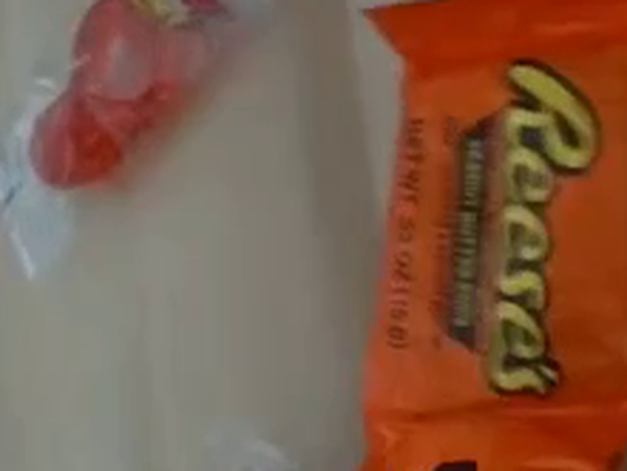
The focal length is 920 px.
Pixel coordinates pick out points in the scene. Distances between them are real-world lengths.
What distance separates pixel (282, 12) from pixel (401, 191)? ~5.5 centimetres
Work out how far pixel (80, 18) is from the camera's viewpoint. ~21.6 centimetres
How far apart are pixel (24, 285) and pixel (126, 134) in real space, point to point? ~4.7 centimetres
How far away from the viewer does pixel (282, 12) sit? ~18.1 centimetres
